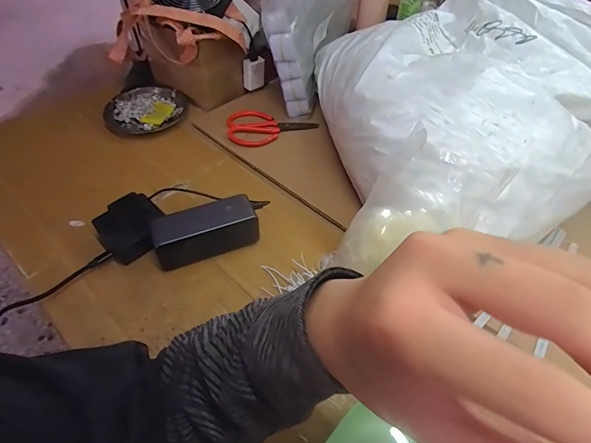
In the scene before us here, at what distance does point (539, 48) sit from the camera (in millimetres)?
526

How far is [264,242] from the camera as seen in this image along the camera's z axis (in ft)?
1.684

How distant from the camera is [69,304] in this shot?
0.448 metres

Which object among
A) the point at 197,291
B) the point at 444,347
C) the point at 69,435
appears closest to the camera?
the point at 444,347

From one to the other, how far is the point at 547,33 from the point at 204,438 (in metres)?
0.684

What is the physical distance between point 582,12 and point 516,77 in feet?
0.804

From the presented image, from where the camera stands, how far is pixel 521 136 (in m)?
0.433

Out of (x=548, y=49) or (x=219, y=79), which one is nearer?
(x=548, y=49)

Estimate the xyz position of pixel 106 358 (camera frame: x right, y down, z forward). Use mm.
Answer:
(-142, 103, 281)

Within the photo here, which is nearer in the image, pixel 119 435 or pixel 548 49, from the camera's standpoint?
pixel 119 435

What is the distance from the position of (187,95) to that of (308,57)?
0.808ft

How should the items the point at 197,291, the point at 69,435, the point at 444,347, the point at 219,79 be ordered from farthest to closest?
the point at 219,79 → the point at 197,291 → the point at 69,435 → the point at 444,347

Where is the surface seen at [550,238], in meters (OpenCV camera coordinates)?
(0.356, 0.024, 0.521)

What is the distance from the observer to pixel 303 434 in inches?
14.21

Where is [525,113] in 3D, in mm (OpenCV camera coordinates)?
(271, -127, 440)

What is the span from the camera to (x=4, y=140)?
27.06 inches

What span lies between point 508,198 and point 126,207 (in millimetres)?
475

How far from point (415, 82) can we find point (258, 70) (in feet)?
1.186

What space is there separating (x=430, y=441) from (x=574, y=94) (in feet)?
1.682

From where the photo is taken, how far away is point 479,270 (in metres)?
0.117

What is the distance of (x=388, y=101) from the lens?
477mm

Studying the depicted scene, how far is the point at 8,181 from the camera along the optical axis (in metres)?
0.788

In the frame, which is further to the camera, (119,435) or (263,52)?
(263,52)
